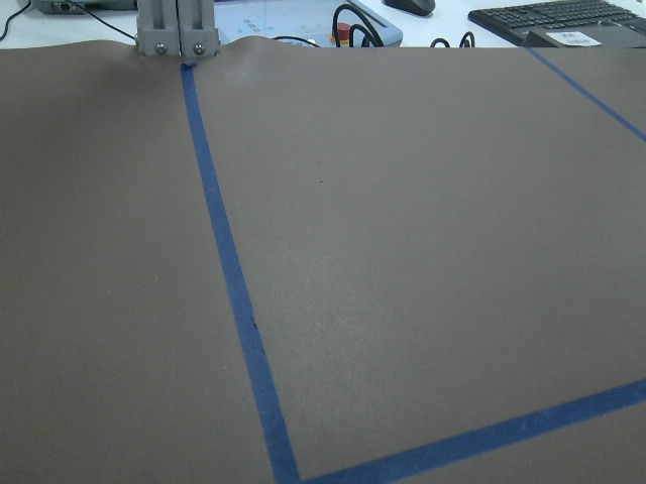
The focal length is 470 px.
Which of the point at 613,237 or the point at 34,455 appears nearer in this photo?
the point at 34,455

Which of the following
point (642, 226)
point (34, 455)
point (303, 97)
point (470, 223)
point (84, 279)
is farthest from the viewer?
point (303, 97)

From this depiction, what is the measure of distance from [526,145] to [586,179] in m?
0.058

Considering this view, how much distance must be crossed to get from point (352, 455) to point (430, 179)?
0.222 m

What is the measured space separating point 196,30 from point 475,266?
0.321 m

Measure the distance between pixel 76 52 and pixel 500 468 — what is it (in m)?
0.462

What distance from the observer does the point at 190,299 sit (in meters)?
0.250

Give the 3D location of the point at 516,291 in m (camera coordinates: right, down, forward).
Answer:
(0.118, 0.029, 0.287)

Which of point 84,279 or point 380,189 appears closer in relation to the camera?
point 84,279

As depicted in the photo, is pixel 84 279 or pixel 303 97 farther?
pixel 303 97

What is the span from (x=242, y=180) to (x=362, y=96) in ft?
0.569

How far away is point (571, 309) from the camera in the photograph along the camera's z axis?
28.3cm

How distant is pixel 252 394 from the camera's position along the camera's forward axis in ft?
0.710

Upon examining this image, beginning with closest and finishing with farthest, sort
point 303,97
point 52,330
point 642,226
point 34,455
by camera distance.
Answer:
1. point 34,455
2. point 52,330
3. point 642,226
4. point 303,97

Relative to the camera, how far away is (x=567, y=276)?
302 mm

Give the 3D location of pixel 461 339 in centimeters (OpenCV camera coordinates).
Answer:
(7.6, 5.2, 25.5)

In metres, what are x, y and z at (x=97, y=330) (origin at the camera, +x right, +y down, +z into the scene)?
(-0.111, 0.042, 0.230)

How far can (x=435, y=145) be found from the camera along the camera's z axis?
397 millimetres

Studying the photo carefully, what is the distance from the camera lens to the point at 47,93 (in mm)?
375

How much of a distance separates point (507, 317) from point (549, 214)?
0.118m

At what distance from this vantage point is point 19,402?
7.88 inches

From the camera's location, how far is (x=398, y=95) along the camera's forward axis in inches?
17.73

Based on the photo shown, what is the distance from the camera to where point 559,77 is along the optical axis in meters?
0.532
